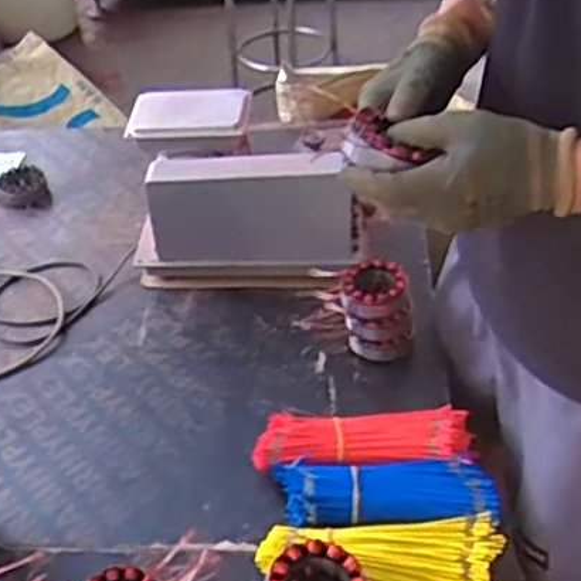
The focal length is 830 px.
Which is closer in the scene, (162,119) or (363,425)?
(363,425)

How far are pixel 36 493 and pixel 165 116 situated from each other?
21.22 inches

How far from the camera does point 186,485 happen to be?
1.005m

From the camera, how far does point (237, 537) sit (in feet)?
3.074

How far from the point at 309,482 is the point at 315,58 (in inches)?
66.80

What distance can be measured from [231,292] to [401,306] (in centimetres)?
28.0

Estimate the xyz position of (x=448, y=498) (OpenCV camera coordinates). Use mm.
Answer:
(174, 228, 933)

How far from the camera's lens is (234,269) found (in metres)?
1.228

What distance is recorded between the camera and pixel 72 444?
1.058 metres

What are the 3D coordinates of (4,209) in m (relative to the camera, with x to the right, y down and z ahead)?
(-0.490, -0.140, 1.411)

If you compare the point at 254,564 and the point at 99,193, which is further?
the point at 99,193

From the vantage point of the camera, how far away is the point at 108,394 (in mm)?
1099

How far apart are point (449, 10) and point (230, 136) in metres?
0.477

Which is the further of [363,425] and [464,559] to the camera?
[363,425]

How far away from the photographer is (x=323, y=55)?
2.357 metres

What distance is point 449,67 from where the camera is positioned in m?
0.778

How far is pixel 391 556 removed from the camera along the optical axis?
2.925 ft

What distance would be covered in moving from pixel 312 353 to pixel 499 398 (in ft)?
0.810

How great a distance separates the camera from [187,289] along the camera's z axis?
123.7cm

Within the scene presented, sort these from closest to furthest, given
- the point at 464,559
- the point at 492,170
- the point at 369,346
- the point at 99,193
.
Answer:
the point at 492,170 → the point at 464,559 → the point at 369,346 → the point at 99,193

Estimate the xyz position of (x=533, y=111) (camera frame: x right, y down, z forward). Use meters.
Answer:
(0.242, -0.179, 0.836)

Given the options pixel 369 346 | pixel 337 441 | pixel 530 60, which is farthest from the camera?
pixel 369 346

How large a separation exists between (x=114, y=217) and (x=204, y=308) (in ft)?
0.899
